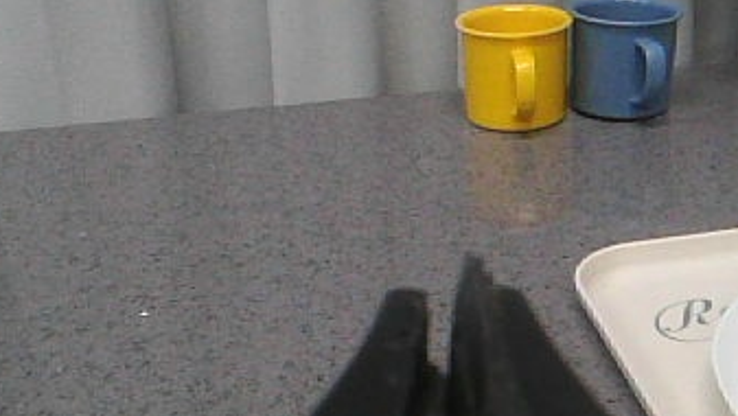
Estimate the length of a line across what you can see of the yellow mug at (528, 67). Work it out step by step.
True size ≈ 6.5 cm
Endpoints: (465, 67), (566, 67)
Size in the image = 566 - 465 = 101 px
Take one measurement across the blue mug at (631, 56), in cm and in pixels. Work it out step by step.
True size ≈ 6.6 cm
Endpoints: (572, 56), (673, 56)
Size in the image = 673 - 572 = 101 px
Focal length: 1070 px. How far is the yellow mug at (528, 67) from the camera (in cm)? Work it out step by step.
Depth = focal length · true size / size in the image = 1070 · 6.5 / 101 = 68.9 cm
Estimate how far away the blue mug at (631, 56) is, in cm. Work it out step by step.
Depth = focal length · true size / size in the image = 1070 · 6.6 / 101 = 69.9 cm
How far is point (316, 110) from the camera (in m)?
0.75
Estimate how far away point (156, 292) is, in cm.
51.1
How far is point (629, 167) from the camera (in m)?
0.63
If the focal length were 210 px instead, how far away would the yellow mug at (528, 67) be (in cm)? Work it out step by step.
Depth = focal length · true size / size in the image = 210 · 6.5 / 101 = 13.5 cm
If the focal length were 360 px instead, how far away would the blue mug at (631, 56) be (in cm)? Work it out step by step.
Depth = focal length · true size / size in the image = 360 · 6.6 / 101 = 23.5 cm
